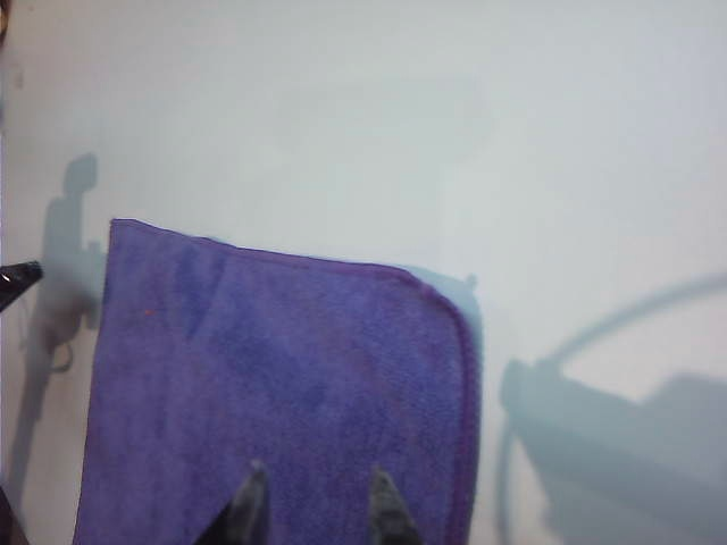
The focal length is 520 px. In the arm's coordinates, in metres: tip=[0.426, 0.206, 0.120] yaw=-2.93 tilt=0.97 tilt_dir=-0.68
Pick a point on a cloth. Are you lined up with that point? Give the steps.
Cloth: at (324, 369)
Where the gripper would land if lowered straight down: (520, 429)
Offset right in the picture ≈ -0.075 m
Offset up in the picture ≈ 0.014 m
Picture right, in the arm's axes = (cos(yaw), sin(yaw)) = (cos(-2.93), sin(-2.93)) = (-0.978, -0.210)
Picture up, in the arm's axes = (-sin(yaw), cos(yaw)) = (0.210, -0.978)
Move = offset right × picture right + offset up × picture up = -0.075 × (-0.978, -0.210) + 0.014 × (0.210, -0.978) = (0.076, 0.002) m
New position = tip + move = (0.426, 0.206) + (0.076, 0.002) = (0.502, 0.208) m
Distance to move = √(0.076² + 0.002²) = 0.076 m
Lined up (within 0.02 m)? 0.076 ≥ 0.02, so no
